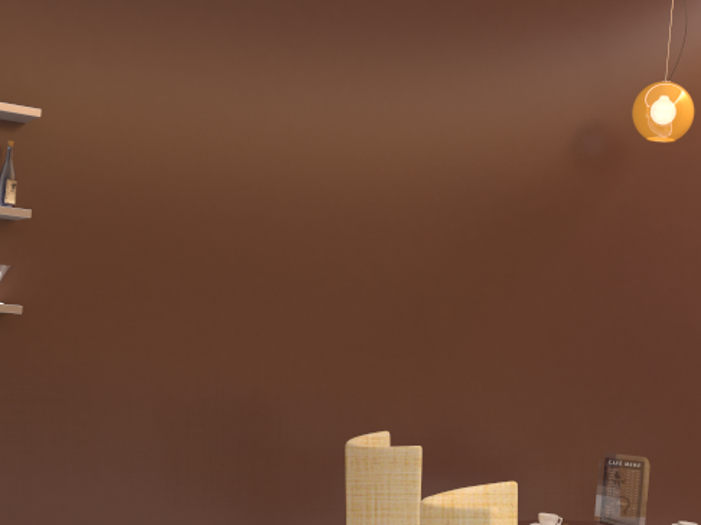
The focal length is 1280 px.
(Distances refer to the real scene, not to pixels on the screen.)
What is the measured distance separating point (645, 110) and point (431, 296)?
142 centimetres

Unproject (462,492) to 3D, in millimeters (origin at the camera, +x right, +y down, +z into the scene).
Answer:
(311, 640, 3521)

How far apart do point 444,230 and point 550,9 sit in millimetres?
1300

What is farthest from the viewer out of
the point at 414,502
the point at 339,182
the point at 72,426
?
the point at 339,182

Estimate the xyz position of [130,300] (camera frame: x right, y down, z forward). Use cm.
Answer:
(-104, 18, 613)

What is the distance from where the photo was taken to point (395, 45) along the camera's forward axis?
658cm

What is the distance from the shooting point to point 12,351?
19.3ft

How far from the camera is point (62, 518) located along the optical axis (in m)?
5.98

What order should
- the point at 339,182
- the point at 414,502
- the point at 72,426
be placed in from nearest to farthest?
the point at 414,502
the point at 72,426
the point at 339,182

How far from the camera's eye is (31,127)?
234 inches

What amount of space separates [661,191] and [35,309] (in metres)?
3.27

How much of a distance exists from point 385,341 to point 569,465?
3.88ft

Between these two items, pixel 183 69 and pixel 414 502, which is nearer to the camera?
pixel 414 502

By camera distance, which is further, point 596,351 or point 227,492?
point 596,351

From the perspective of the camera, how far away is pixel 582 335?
6.68 meters

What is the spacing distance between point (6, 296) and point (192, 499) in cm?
131

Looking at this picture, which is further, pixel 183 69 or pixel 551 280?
pixel 551 280

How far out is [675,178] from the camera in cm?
679

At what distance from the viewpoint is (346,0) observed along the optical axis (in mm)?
6525

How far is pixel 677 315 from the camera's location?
675 centimetres

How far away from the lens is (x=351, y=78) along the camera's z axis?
6513mm

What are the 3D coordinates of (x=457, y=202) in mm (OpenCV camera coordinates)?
(557, -308, 6614)

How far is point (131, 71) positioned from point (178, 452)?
1828 mm
